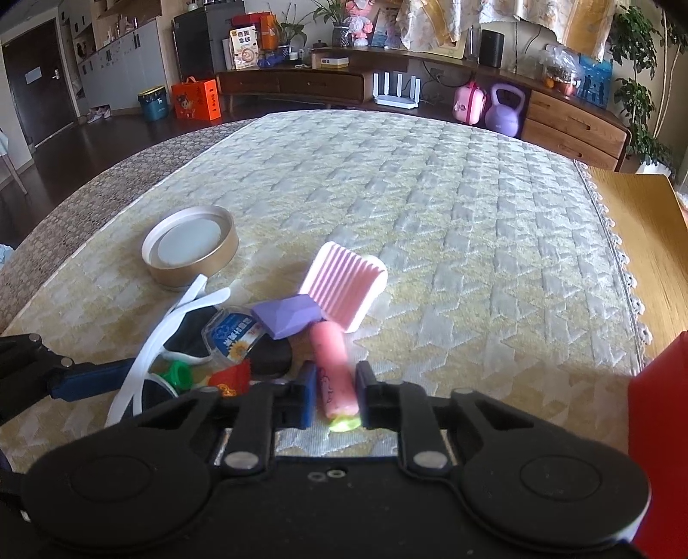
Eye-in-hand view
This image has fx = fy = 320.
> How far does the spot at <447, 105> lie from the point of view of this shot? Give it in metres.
1.475 m.
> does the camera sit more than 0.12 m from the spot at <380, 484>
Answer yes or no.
No.
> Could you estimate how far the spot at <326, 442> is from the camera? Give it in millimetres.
146 mm.
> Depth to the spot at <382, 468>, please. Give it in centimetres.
5.6 cm.
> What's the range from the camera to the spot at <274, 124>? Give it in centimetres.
43.5 cm.
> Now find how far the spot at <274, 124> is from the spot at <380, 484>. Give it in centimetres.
49.5 cm.
